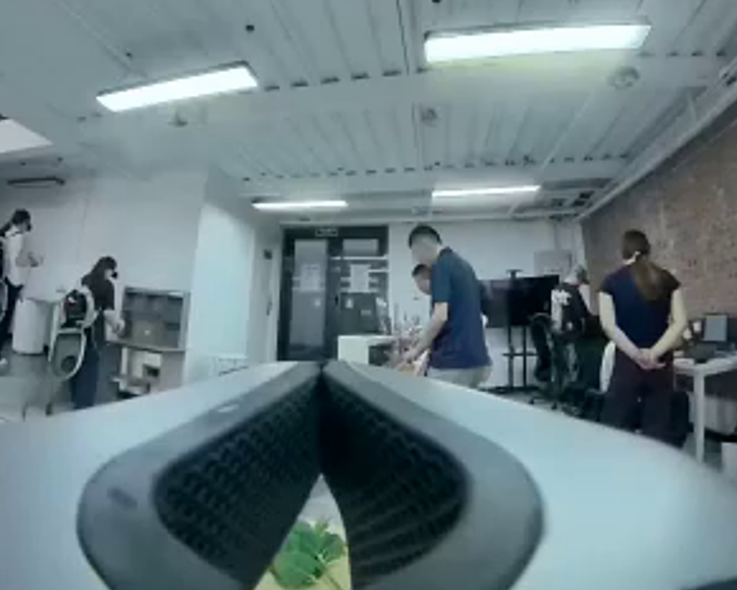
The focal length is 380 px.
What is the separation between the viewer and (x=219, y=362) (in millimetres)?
4768

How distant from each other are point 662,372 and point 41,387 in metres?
4.978

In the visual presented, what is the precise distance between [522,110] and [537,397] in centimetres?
385.5

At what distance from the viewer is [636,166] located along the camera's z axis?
3673 millimetres

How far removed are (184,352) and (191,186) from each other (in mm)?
1923

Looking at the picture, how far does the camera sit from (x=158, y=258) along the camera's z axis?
4129mm

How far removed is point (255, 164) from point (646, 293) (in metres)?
4.103

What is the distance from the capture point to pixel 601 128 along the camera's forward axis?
3290mm

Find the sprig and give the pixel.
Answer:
[303,558]

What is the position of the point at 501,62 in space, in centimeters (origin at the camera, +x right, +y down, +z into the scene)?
(101.3, -159.9, 235.2)

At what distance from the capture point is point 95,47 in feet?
6.386

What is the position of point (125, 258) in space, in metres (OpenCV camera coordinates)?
(-2.933, -0.308, 4.169)

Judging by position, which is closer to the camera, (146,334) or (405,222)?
(146,334)

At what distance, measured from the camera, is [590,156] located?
3.994m

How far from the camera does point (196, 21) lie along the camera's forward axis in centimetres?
183.2

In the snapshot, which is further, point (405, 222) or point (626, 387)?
point (405, 222)

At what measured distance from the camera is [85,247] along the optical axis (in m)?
4.236

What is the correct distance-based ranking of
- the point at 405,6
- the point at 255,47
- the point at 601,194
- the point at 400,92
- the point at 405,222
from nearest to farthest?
the point at 405,6
the point at 255,47
the point at 400,92
the point at 601,194
the point at 405,222
